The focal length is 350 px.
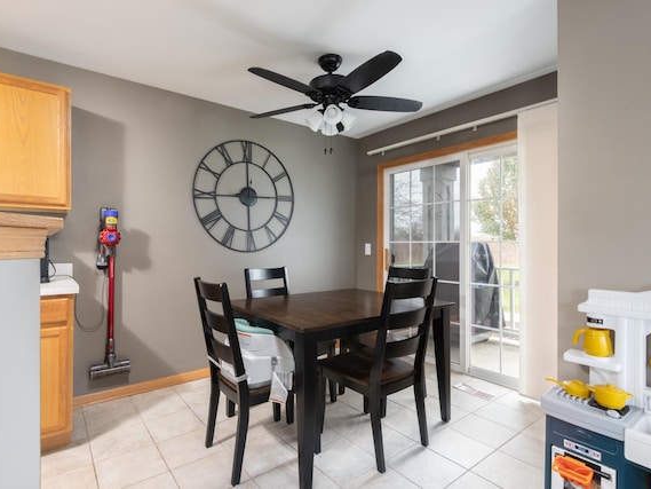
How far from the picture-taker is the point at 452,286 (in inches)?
131

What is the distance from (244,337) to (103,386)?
5.39 feet

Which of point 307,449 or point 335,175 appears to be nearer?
point 307,449

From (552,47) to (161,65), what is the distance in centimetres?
265

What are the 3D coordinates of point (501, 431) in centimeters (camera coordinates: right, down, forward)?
(109, 115, 221)

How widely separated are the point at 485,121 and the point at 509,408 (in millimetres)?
2220

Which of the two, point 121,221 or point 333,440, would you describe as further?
point 121,221

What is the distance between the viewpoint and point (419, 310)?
190 centimetres

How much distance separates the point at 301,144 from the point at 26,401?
3.43 m

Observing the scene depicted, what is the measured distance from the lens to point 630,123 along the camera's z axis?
146cm

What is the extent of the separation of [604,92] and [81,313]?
331 cm

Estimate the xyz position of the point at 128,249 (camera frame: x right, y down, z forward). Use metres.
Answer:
(-1.54, 0.04, 2.68)

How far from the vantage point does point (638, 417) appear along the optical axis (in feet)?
4.25

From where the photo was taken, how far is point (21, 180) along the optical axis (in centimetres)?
202

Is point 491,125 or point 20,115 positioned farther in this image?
point 491,125

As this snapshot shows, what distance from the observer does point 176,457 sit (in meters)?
1.88

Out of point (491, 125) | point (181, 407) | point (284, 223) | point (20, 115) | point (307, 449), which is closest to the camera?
point (307, 449)

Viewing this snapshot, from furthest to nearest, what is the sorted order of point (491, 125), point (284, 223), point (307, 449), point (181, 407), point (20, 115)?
point (284, 223), point (491, 125), point (181, 407), point (20, 115), point (307, 449)

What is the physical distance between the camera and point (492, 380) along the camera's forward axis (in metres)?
3.00

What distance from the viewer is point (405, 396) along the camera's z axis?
272 cm

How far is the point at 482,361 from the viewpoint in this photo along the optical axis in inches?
123

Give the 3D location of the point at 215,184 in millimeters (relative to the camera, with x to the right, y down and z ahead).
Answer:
(-989, -534, 3115)

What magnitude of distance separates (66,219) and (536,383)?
3579 millimetres
